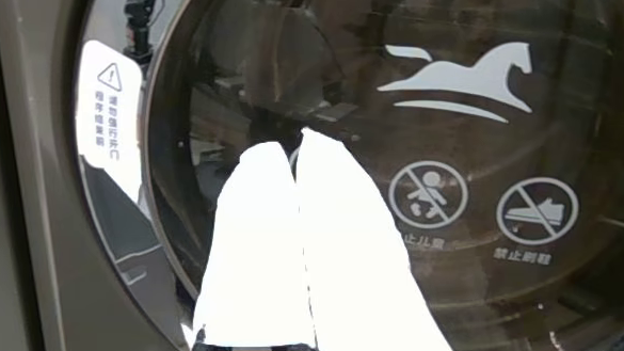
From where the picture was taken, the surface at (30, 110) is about 52 cm away.
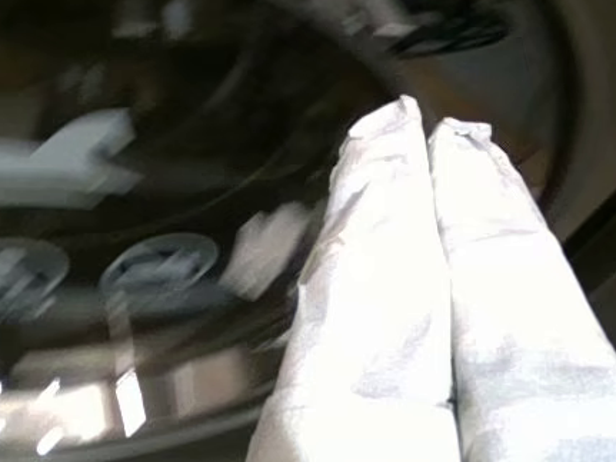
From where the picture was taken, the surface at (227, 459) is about 76 cm away.
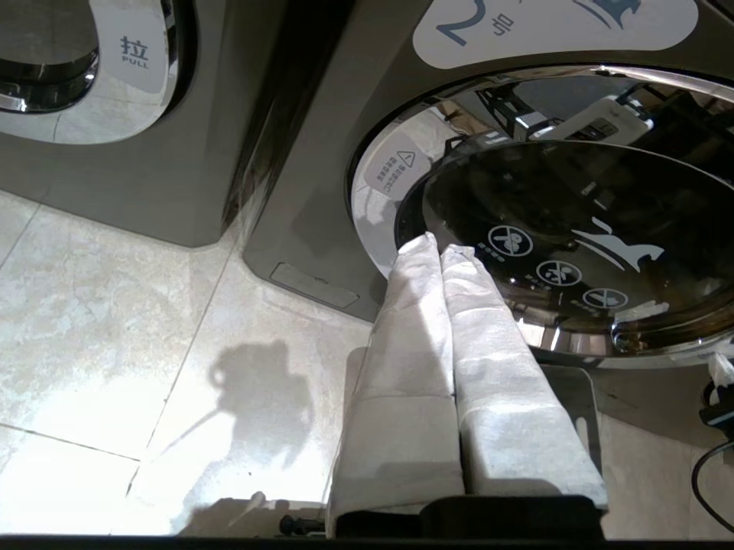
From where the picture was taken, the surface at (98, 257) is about 95 cm away.
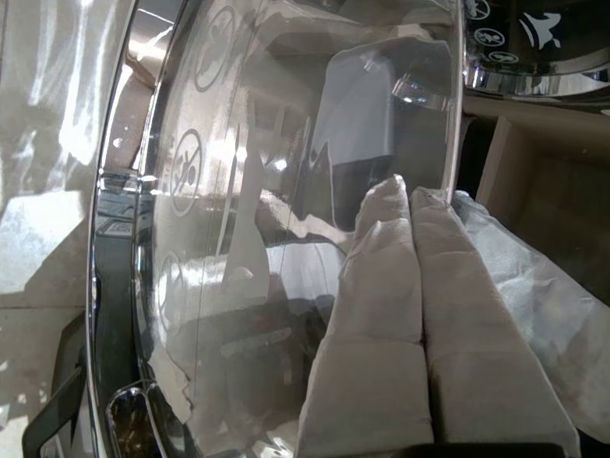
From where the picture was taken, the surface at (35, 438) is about 67 cm away.
